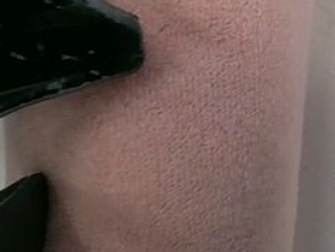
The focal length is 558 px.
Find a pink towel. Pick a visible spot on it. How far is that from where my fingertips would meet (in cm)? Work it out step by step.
Where the fingertips would meet: pixel (192, 189), depth ≈ 14.9 cm
Pink towel: pixel (201, 127), depth ≈ 13.1 cm
Forward = object depth - fingertip depth = 13.1 - 14.9 = -1.8 cm
Right of the fingertips ≈ 0.2 cm
Down from the fingertips ≈ -1.7 cm
Distance = √(forward² + right² + down²) = √((-1.8)² + 0.2² + (-1.7)²) = 2.5 cm
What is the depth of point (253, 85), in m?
0.134
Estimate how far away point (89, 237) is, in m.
0.136
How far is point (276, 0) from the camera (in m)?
0.135
